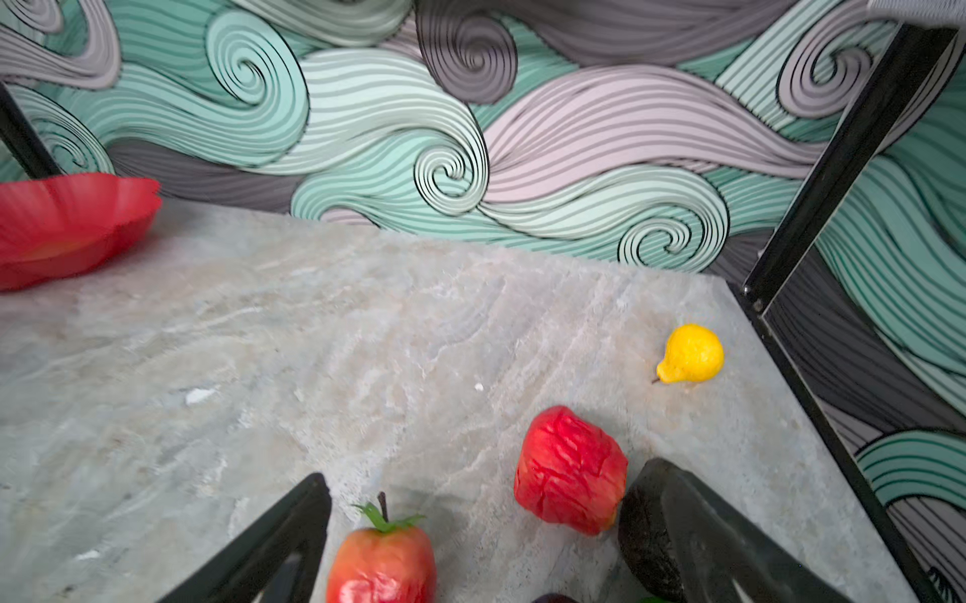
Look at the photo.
Operator: Slicing the image top to bottom at a point between the dark avocado seen at <642, 532> and the red apple seen at <384, 568>, would the dark avocado seen at <642, 532> be in the left or right half?
Robot: right
Operator: If a crop box centered on the red apple seen at <384, 568> were slid until it was centered on the dark avocado seen at <642, 532>, would it slide left or right?
Robot: right
